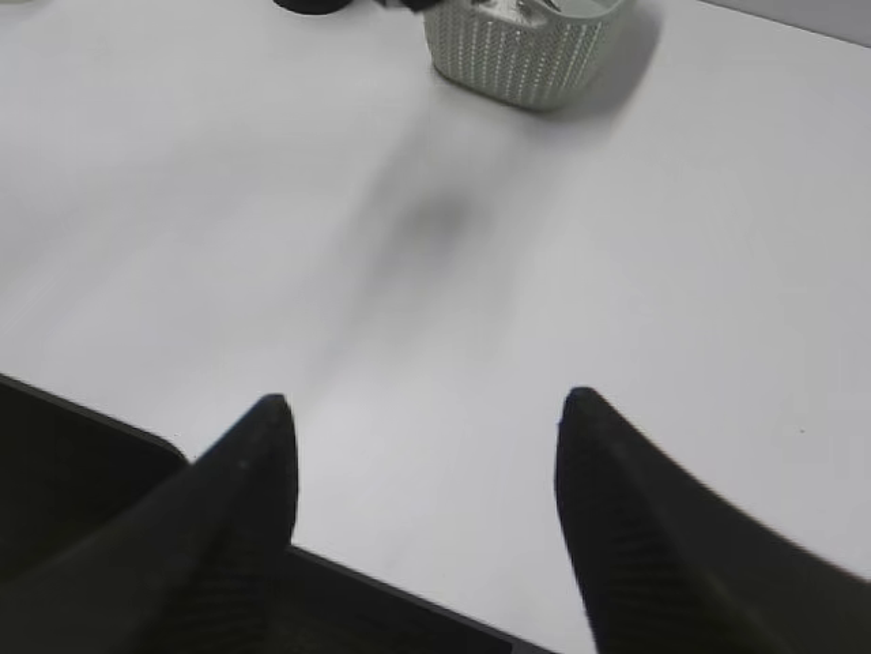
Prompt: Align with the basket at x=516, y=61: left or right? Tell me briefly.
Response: Relative to the gripper, the basket at x=516, y=61 is on the right.

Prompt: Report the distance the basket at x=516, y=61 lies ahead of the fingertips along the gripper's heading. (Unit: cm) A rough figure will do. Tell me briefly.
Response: The approach depth from the fingertips to the basket at x=516, y=61 is about 40 centimeters.

